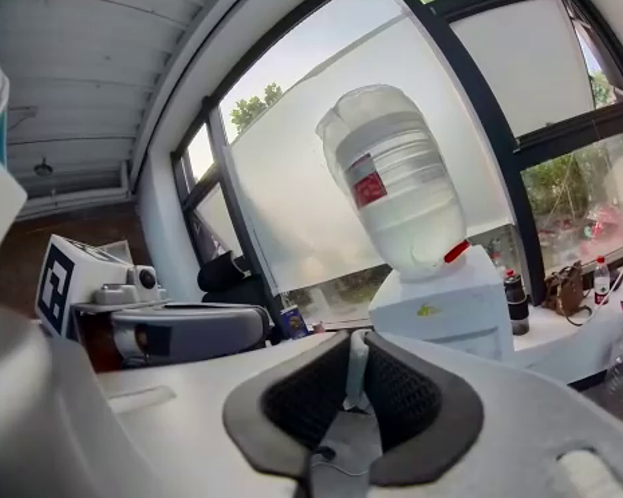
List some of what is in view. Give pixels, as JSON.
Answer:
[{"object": "white water dispenser", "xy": [444, 301]}]

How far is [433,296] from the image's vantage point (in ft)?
1.104

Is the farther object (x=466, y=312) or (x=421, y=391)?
(x=466, y=312)

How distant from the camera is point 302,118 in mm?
1106

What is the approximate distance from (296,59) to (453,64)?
973 mm

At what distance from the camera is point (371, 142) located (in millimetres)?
366

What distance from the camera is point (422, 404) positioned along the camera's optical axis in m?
0.054

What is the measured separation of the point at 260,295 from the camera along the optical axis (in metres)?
1.043

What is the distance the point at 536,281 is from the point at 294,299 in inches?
61.97

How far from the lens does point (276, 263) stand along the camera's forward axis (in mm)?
1558

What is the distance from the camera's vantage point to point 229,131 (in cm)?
153.5

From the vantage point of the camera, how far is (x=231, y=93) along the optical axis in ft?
4.690

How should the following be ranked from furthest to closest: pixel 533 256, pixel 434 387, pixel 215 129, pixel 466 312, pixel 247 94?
pixel 215 129
pixel 247 94
pixel 533 256
pixel 466 312
pixel 434 387

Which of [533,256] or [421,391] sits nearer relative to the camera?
[421,391]

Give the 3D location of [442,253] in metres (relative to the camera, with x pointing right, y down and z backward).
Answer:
(0.264, 0.012, -0.356)

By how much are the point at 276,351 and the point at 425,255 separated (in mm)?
372

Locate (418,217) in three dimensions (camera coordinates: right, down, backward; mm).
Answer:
(208, -61, -356)

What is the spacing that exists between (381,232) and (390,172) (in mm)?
132
